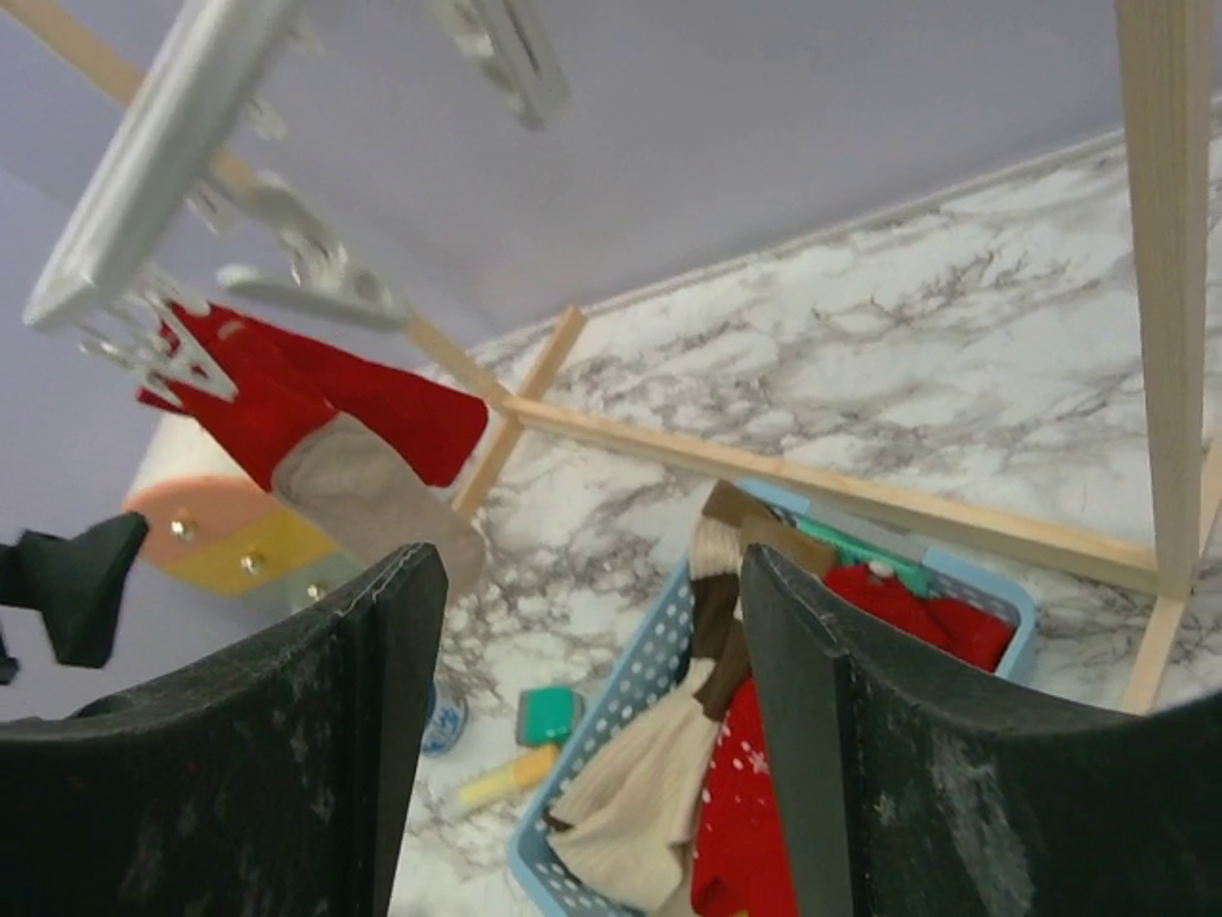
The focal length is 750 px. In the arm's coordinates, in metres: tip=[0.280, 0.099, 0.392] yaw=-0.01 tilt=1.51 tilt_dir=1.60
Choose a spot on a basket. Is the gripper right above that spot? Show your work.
Basket: at (642, 677)
Going straight down, the gripper lands at: (987, 841)
Error right in the image ≈ -0.180 m
Error up in the image ≈ 0.111 m
Image right, in the arm's axes = (cos(yaw), sin(yaw)) = (cos(-0.01), sin(-0.01)) = (1.000, -0.010)
Image up, in the arm's axes = (-sin(yaw), cos(yaw)) = (0.010, 1.000)
Move = error right · image right + error up · image up = -0.180 · (1.000, -0.010) + 0.111 · (0.010, 1.000) = (-0.179, 0.113) m
Goal = tip + move = (0.280, 0.099) + (-0.179, 0.113) = (0.101, 0.212) m
Distance to move = √((-0.179)² + 0.113²) = 0.212 m
Lined up (within 0.02 m)? 0.212 ≥ 0.02, so no
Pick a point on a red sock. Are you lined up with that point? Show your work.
Red sock: at (430, 421)
Going straight down, the gripper lands at: (987, 841)
Error right in the image ≈ -0.247 m
Error up in the image ≈ 0.256 m
Image right, in the arm's axes = (cos(yaw), sin(yaw)) = (cos(-0.01), sin(-0.01)) = (1.000, -0.010)
Image up, in the arm's axes = (-sin(yaw), cos(yaw)) = (0.010, 1.000)
Move = error right · image right + error up · image up = -0.247 · (1.000, -0.010) + 0.256 · (0.010, 1.000) = (-0.244, 0.258) m
Goal = tip + move = (0.280, 0.099) + (-0.244, 0.258) = (0.036, 0.357) m
Distance to move = √((-0.244)² + 0.258²) = 0.355 m
Lined up (within 0.02 m)? 0.355 ≥ 0.02, so no
